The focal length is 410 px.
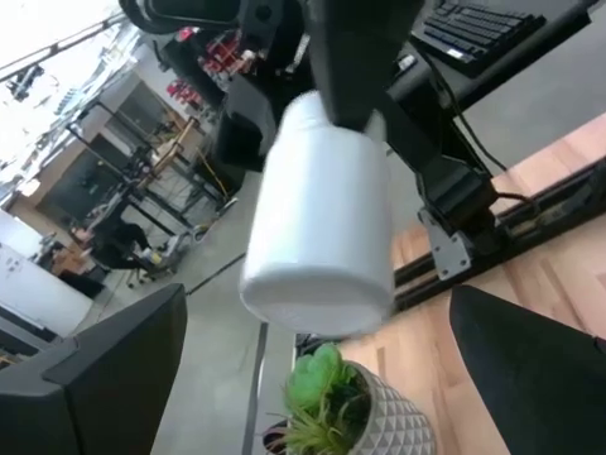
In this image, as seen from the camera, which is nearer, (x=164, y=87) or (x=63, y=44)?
(x=63, y=44)

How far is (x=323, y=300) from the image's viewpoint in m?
0.101

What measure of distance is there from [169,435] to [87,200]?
2824 millimetres

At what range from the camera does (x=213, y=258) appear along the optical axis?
389.2 cm

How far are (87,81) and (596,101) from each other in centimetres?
512.8

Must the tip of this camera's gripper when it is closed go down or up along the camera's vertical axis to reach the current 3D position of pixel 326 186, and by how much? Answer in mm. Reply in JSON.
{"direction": "up", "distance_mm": 31}

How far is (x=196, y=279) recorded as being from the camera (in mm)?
3848

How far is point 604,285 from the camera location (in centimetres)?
47.9

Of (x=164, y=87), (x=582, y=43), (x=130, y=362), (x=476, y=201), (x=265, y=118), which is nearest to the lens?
(x=130, y=362)

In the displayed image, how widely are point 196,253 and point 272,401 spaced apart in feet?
8.416

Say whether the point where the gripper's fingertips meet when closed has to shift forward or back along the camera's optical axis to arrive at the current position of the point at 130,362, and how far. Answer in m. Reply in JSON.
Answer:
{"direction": "back", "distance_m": 0.036}

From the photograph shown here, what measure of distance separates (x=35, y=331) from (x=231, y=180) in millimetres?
3043

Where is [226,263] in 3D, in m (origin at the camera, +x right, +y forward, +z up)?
(-0.683, 3.597, -0.319)

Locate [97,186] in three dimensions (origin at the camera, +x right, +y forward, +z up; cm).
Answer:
(-223.4, 432.4, 44.6)

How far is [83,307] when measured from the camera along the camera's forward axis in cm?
518.6

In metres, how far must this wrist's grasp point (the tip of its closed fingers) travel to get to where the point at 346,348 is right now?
0.624

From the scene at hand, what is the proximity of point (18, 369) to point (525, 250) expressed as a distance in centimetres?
62.6

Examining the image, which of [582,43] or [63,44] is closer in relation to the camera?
[582,43]

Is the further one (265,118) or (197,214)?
(197,214)

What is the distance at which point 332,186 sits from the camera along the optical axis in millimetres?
107

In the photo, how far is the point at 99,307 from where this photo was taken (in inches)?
203.49

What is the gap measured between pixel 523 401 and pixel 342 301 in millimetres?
42

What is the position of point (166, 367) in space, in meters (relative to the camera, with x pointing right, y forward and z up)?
(-0.031, 0.090, -0.032)

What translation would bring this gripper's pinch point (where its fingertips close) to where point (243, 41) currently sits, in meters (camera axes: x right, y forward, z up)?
(-0.034, 0.084, 0.109)

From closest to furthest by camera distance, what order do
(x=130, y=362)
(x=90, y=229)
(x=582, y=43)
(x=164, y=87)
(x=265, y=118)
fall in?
(x=130, y=362) → (x=265, y=118) → (x=582, y=43) → (x=90, y=229) → (x=164, y=87)

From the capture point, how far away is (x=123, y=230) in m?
4.456

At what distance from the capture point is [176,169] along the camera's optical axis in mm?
4715
